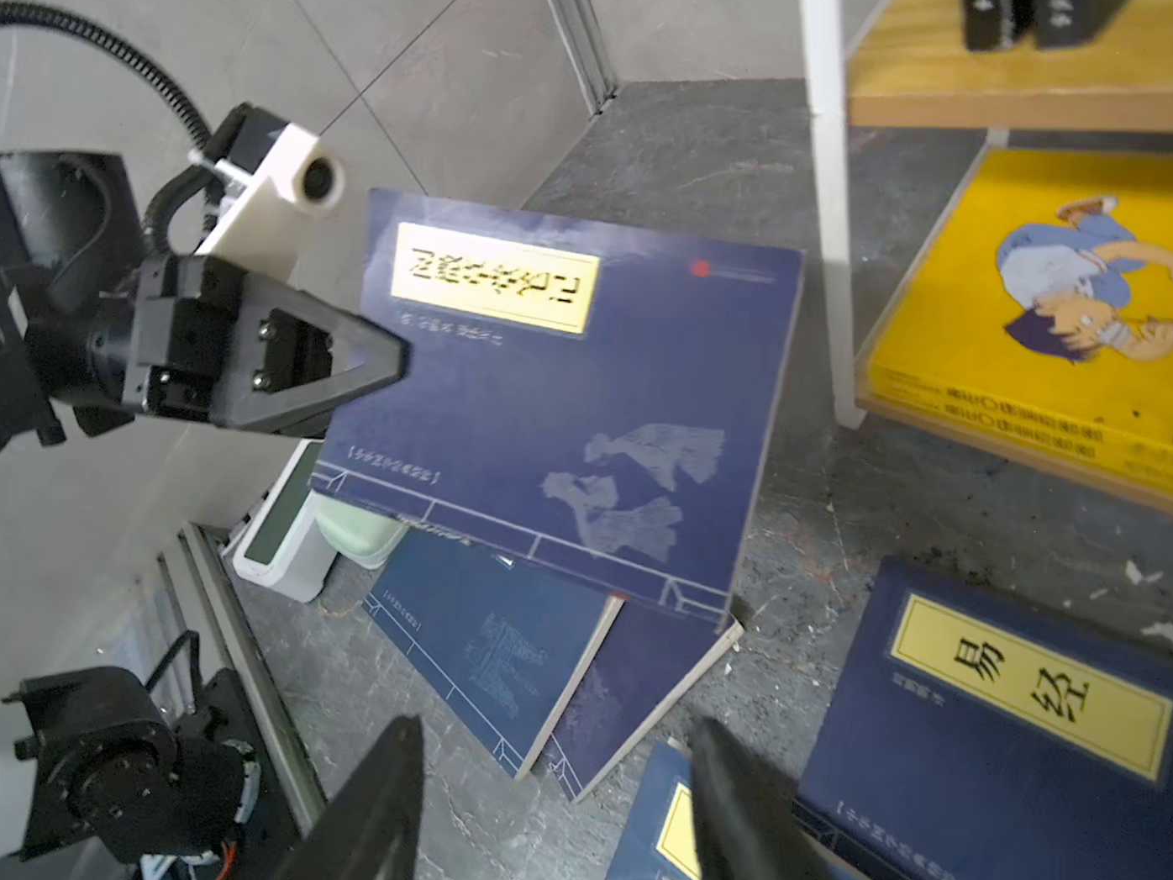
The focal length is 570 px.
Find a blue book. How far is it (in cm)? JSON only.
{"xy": [497, 630], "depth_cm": 36.5}
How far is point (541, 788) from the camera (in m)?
0.321
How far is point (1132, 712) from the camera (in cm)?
22.6
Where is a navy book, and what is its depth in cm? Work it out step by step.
Location: (570, 427)
Edge pixels: (406, 365), (767, 439)
Span in pixels = √((767 − 406)² + (439 − 365)²) = 369 px
Physical span ≈ 15.1 cm
Depth = focal length × physical span / span in pixels = 570 × 15.1 / 369 = 23.3 cm
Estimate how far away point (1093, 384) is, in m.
0.247
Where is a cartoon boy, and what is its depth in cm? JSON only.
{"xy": [1063, 266], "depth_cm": 27.7}
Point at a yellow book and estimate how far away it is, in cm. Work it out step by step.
Location: (1136, 325)
Edge pixels: (1126, 494), (1143, 155)
Span in pixels = √((1143 − 1126)² + (494 − 155)²) = 339 px
Physical span ≈ 16.3 cm
Depth = focal length × physical span / span in pixels = 570 × 16.3 / 339 = 27.4 cm
